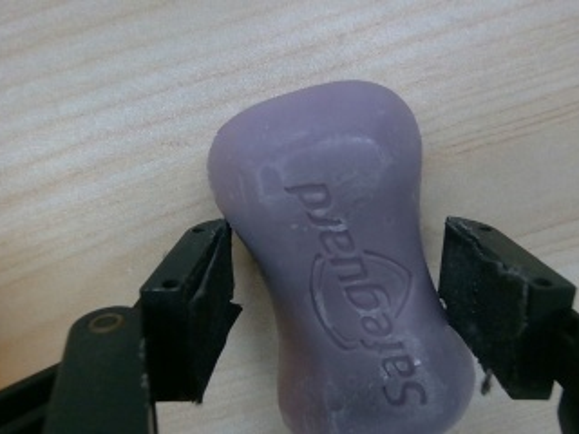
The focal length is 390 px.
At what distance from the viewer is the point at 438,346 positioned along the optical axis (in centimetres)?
7.8

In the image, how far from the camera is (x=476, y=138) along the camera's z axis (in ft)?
0.371

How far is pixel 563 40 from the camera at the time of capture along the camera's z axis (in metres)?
0.110

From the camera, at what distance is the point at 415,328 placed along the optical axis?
77 millimetres

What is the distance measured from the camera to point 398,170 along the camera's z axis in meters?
0.076

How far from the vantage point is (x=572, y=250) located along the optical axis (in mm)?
118

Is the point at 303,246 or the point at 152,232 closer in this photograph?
the point at 303,246

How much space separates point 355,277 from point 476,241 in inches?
1.05

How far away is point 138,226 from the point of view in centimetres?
11.5

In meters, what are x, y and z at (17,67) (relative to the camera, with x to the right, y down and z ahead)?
(-0.074, -0.041, 0.109)

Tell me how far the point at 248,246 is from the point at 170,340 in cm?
2.6

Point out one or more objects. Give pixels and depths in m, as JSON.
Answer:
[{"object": "purple soap bar", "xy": [339, 272], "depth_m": 0.078}]

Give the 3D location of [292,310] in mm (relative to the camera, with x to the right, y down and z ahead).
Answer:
(1, 19, 82)

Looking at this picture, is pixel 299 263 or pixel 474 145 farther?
pixel 474 145

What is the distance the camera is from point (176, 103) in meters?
0.111

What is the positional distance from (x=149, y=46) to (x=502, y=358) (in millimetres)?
113

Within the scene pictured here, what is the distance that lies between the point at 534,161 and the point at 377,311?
7.6 centimetres
